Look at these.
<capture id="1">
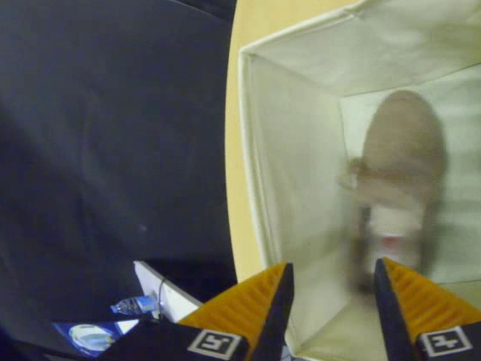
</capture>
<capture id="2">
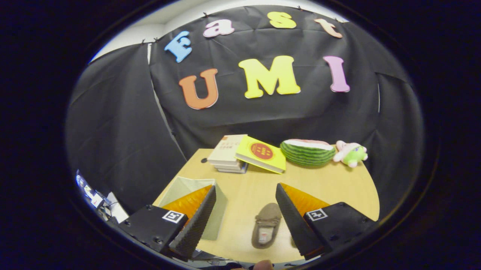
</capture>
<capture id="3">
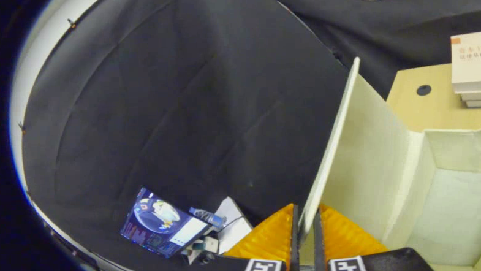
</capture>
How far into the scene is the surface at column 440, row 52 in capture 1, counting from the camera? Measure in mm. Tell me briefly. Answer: Roughly 168 mm from the viewpoint.
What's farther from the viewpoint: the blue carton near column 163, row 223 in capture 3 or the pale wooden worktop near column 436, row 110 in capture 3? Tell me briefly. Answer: The more distant is the blue carton.
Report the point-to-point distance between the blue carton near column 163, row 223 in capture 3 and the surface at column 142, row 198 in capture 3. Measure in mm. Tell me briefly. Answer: Roughly 147 mm in a straight line.
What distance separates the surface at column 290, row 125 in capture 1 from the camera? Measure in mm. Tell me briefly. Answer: Depth: 222 mm.
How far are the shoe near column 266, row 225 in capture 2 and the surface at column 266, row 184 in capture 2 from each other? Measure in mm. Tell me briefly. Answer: About 310 mm apart.
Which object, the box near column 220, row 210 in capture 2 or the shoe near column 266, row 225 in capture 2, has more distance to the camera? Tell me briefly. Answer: The box.
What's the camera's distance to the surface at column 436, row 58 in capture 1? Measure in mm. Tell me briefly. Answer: Roughly 179 mm.
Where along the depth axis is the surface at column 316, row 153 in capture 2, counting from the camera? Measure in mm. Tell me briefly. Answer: It's 495 mm away.
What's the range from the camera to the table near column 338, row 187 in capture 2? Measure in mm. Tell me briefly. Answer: 380 mm or so.
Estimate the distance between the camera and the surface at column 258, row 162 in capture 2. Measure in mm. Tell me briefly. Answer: 563 mm, roughly.
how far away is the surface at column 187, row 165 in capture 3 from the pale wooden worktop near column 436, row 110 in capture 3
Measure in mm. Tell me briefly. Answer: Somewhere around 995 mm.
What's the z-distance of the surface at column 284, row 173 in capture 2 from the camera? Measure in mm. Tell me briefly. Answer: Approximately 578 mm.
